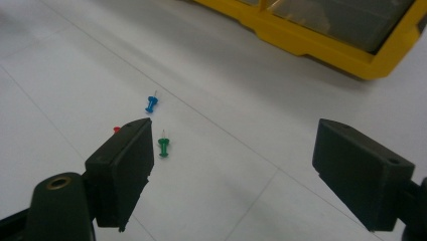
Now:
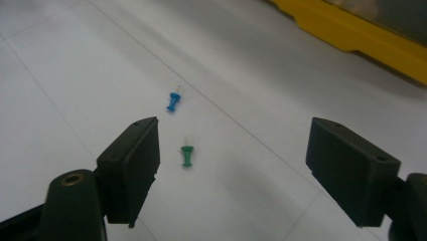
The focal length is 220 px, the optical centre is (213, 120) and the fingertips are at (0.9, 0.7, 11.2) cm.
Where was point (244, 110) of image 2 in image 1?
[213, 108]
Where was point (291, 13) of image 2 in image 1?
[252, 27]
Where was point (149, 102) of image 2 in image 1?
[129, 106]
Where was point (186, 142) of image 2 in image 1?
[162, 136]
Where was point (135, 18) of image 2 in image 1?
[117, 38]
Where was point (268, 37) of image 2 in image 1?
[233, 47]
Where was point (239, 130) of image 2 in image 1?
[209, 124]
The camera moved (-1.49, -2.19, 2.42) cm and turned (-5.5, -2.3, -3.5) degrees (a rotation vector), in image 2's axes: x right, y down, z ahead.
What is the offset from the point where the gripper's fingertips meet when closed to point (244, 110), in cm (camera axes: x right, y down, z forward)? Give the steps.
Match in image 1: (213, 108)
Lens distortion: small
Without the rotation = (213, 108) rotated by (5.5, 2.3, 3.5) degrees = (223, 87)
Shift in y = 87 - 110 = -23 px
Pixels from centre = 87 - 120 = -33 px
Depth = (focal length * move down - pixels from centre * move ahead) / shift = (220 * (-2.19) - (-33) * 2.42) / (-23) = (-481.8 - (-79.86)) / (-23) = -401.94 / (-23) = 17.5 cm
Right of the camera = (x - centre x) * depth / focal length = (244 - 213) * 17.5 / 220 = 2.5 cm
Down from the camera = (y - centre y) * depth / focal length = (110 - 120) * 17.5 / 220 = -0.8 cm
Offset = (right, down, depth) - fingertips = (2.5, -0.8, 17.5) - (0.9, 0.7, 11.2) = (1.6, -1.5, 6.3) cm
Between the fingers? no
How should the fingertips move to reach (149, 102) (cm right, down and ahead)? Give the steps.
Match in image 1: (129, 106)
Lens distortion: small
Without the rotation = (129, 106) rotated by (5.5, 2.3, 3.5) degrees = (140, 80)
Shift in y = 80 - 102 = -22 px
Pixels from centre = 80 - 120 = -40 px
Depth = (focal length * move down - pixels from centre * move ahead) / shift = (220 * (-2.19) - (-40) * 2.42) / (-22) = (-481.8 - (-96.8)) / (-22) = -385 / (-22) = 17.5 cm
Right of the camera = (x - centre x) * depth / focal length = (149 - 213) * 17.5 / 220 = -5.1 cm
Down from the camera = (y - centre y) * depth / focal length = (102 - 120) * 17.5 / 220 = -1.4 cm
Offset = (right, down, depth) - fingertips = (-5.1, -1.4, 17.5) - (0.9, 0.7, 11.2) = (-6.0, -2.1, 6.3) cm
Between the fingers? no
